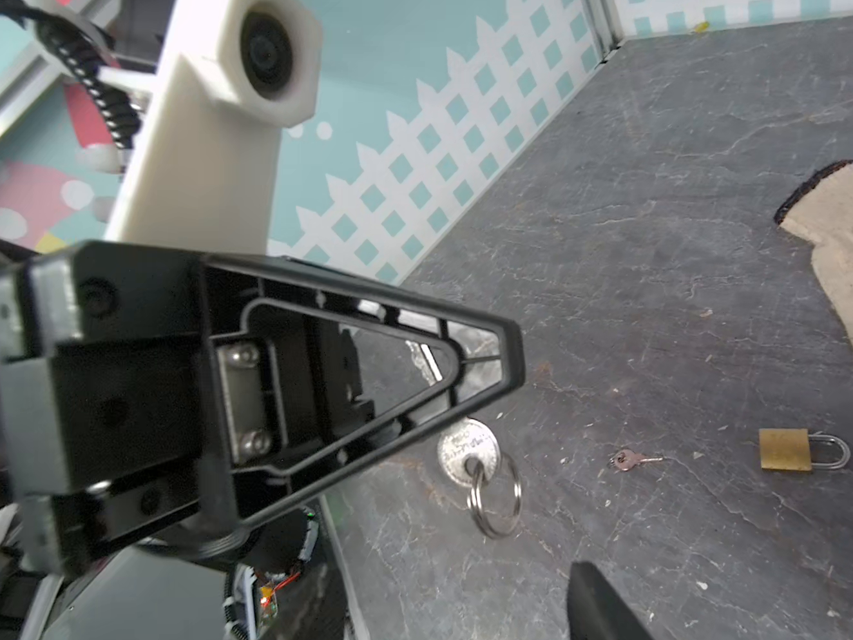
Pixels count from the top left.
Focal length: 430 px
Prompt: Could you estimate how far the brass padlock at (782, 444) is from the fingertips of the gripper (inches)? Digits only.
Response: 10.2

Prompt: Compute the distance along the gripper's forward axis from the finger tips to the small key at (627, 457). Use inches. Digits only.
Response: 7.3

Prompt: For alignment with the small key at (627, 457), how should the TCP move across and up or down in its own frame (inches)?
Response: right 5.1, then down 4.8

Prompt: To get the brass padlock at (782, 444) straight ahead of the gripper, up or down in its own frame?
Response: down

